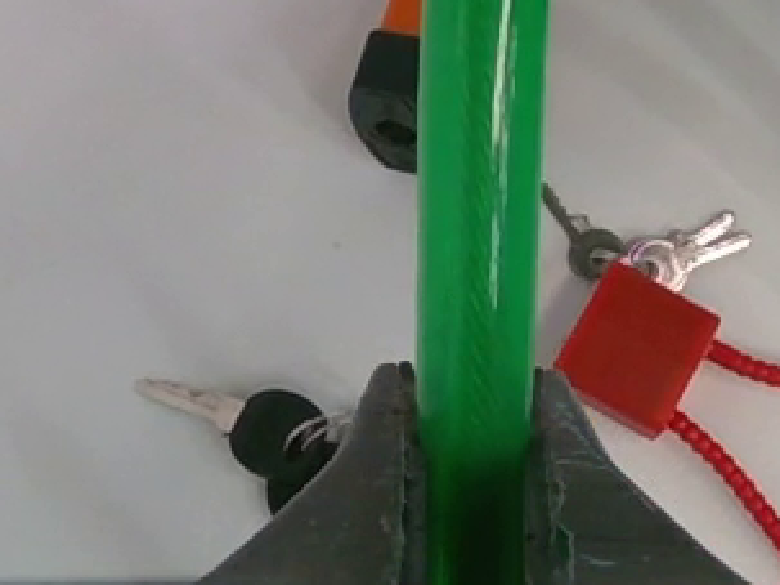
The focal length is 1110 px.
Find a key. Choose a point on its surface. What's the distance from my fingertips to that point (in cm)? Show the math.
Where the fingertips would meet: pixel (483, 387), depth ~ 14.9 cm
Key: pixel (673, 253), depth ~ 28.9 cm
Ahead = object depth - fingertip depth = 28.9 - 14.9 = 14.0 cm
Right of the fingertips ~ 4.7 cm
Down from the fingertips ~ -1.8 cm
Total distance = sqrt(ahead**2 + right**2 + down**2) = sqrt(14.0**2 + 4.7**2 + (-1.8)**2) = 14.9 cm
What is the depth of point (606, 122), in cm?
30.2
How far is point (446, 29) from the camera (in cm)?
10.4
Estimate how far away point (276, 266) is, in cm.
29.9
